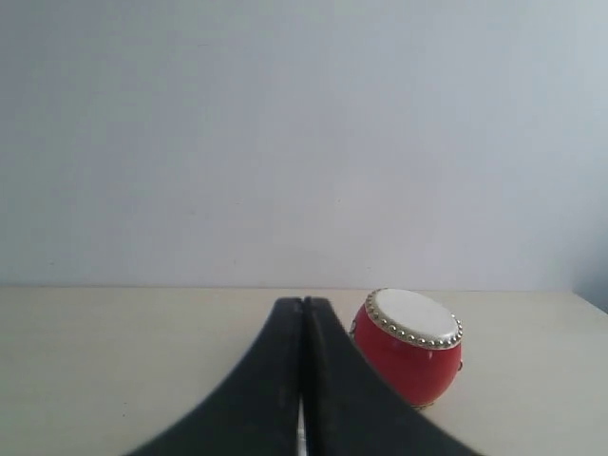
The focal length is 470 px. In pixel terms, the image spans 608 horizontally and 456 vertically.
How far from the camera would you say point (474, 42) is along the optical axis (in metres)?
0.703

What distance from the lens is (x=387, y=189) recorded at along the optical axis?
77.3cm

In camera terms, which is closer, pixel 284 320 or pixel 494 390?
pixel 284 320

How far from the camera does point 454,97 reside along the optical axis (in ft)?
2.406

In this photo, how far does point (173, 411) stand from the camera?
504 millimetres

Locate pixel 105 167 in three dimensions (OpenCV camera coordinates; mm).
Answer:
(-259, -52, 621)

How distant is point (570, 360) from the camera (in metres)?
0.772

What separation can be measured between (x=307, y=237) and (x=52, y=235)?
37.0 centimetres

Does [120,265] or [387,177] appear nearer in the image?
[120,265]

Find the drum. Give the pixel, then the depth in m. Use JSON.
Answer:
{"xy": [410, 349], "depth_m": 0.550}

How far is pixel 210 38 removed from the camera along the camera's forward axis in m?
0.589

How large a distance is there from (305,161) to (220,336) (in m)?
0.281

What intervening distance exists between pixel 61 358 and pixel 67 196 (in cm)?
20.6

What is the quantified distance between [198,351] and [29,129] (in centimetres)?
34.3

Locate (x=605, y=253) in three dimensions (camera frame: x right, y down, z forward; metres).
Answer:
(0.645, 0.098, 1.004)

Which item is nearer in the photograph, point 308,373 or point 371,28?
point 308,373

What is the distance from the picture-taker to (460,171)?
798 mm

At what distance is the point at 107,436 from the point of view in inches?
18.05
